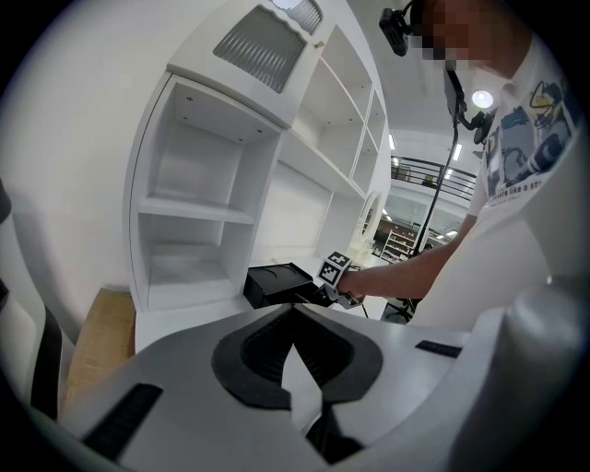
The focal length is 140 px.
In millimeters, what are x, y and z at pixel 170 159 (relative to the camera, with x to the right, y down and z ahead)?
(-373, -239, 313)

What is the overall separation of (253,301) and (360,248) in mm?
1477

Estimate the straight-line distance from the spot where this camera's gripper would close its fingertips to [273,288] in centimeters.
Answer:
32.7

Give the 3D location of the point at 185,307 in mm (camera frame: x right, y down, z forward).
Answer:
(-276, 185, 289)

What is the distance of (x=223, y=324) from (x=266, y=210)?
603 mm

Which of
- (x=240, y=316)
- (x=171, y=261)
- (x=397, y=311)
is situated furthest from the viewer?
(x=397, y=311)

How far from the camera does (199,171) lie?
39.0 centimetres

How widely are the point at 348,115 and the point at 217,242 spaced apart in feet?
2.691

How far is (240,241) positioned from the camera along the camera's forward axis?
39.7 centimetres

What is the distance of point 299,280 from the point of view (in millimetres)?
505

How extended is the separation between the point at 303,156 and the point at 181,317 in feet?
1.971

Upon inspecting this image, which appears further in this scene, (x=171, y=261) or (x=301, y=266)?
(x=301, y=266)

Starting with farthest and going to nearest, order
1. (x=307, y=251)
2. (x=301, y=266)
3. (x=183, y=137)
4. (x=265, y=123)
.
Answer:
(x=307, y=251)
(x=301, y=266)
(x=183, y=137)
(x=265, y=123)

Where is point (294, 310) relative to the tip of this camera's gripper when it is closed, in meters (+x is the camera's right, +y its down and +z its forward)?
(-0.006, 0.002, -0.013)

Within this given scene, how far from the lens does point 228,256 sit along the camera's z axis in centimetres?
46.2

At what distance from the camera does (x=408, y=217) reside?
3.396 meters

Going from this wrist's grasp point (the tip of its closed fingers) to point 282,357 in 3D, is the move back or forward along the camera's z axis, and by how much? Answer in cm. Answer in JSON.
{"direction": "back", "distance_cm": 2.4}

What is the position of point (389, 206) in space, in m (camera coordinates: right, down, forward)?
(3.007, -0.913, 3.728)

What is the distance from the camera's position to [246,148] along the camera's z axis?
0.421 meters

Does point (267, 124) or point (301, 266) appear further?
point (301, 266)

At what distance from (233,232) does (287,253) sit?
443 millimetres

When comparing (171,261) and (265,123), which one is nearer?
(265,123)

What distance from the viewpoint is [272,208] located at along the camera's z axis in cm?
65.8

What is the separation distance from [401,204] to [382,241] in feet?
4.776

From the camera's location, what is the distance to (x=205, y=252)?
1.655ft

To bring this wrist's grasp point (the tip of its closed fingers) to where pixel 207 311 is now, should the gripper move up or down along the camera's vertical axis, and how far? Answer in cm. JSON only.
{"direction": "down", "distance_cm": 14.5}

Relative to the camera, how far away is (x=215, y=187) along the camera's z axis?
44.5 centimetres
